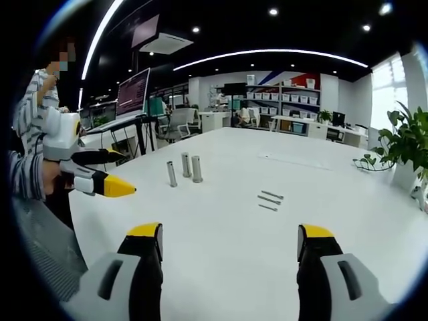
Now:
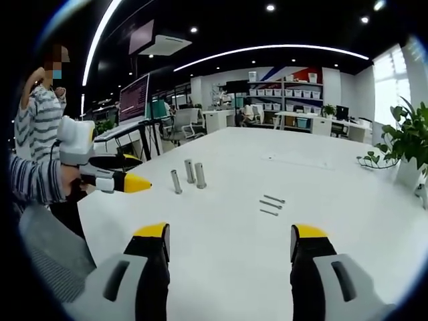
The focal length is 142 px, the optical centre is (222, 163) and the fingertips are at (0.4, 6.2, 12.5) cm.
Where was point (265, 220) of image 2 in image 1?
[264, 215]
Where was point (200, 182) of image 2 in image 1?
[196, 176]
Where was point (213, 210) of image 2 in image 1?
[210, 204]
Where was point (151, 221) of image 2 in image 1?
[144, 219]
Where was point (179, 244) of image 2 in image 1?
[174, 240]
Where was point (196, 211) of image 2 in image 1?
[192, 205]
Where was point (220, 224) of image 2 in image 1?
[217, 218]
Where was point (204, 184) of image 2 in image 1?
[201, 179]
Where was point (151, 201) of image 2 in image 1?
[145, 194]
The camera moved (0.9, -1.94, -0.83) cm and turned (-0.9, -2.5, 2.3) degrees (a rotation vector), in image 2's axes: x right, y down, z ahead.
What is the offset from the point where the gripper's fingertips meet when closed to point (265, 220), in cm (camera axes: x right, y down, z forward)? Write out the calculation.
In image 1: (264, 215)
Lens distortion: small
With the camera's turn undone = (264, 215) rotated by (0.9, 2.5, -2.3) degrees = (273, 211)
Disparity in y = 211 - 220 = -9 px, too small to triangulate
Depth ≈ 24.4 cm
Right of the camera ≈ 8.1 cm
Down from the camera ≈ 10.6 cm
Offset = (right, down, depth) - fingertips = (8.1, 10.6, 24.4) - (0.4, 6.2, 12.5) = (7.7, 4.4, 11.9) cm
Would the fingertips close on that exact spot? no
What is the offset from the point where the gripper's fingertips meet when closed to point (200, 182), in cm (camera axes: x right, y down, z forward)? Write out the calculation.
In image 1: (196, 176)
Lens distortion: small
With the camera's turn undone = (196, 176) rotated by (0.9, 2.5, -2.3) degrees = (203, 175)
Disparity in y = 175 - 182 = -7 px, too small to triangulate
Depth ≈ 35.8 cm
Right of the camera ≈ -5.7 cm
Down from the camera ≈ 4.9 cm
Offset = (right, down, depth) - fingertips = (-5.7, 4.9, 35.8) - (0.4, 6.2, 12.5) = (-6.1, -1.3, 23.3) cm
Would the fingertips close on that exact spot? no
